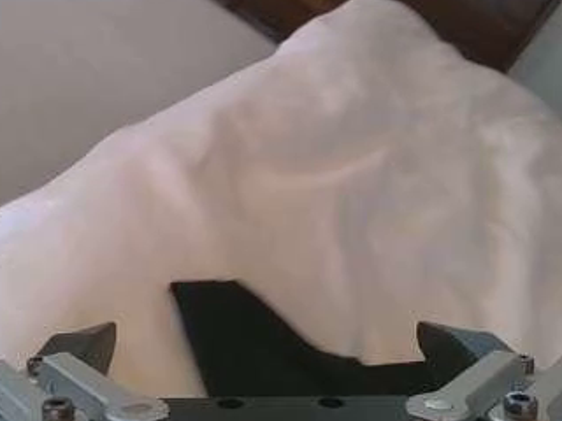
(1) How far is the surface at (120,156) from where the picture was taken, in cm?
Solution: 34.7 centimeters.
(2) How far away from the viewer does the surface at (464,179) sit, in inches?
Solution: 27.3 inches.
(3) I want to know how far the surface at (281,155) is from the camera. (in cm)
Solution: 46.2 centimeters.
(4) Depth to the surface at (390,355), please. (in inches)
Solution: 14.7 inches.
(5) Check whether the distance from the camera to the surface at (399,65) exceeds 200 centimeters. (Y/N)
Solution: N.
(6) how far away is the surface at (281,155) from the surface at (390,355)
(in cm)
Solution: 15.5 centimeters.
